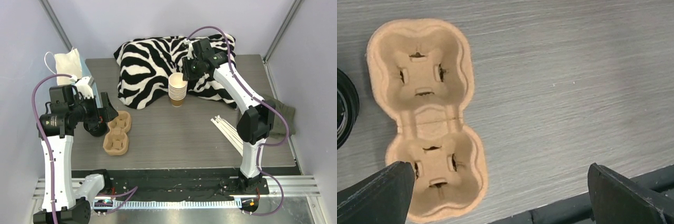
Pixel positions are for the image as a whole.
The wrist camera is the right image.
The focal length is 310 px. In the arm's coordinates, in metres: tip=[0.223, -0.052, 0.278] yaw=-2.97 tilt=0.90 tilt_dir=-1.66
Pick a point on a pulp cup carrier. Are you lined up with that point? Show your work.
Pulp cup carrier: pixel (428, 120)
Where the gripper would land, going straight down: (443, 142)
Error right in the picture ≈ -0.018 m
Error up in the picture ≈ 0.024 m
Picture right, in the arm's axes = (cos(yaw), sin(yaw)) = (cos(-2.97), sin(-2.97)) = (-0.985, -0.171)
Picture up, in the arm's axes = (-sin(yaw), cos(yaw)) = (0.171, -0.985)
Move = error right × picture right + error up × picture up = -0.018 × (-0.985, -0.171) + 0.024 × (0.171, -0.985) = (0.022, -0.021) m
Target = tip + move = (0.223, -0.052) + (0.022, -0.021) = (0.245, -0.073) m
Distance to move = √(0.022² + (-0.021)²) = 0.030 m
Lined up (within 0.02 m)? 0.030 ≥ 0.02, so no
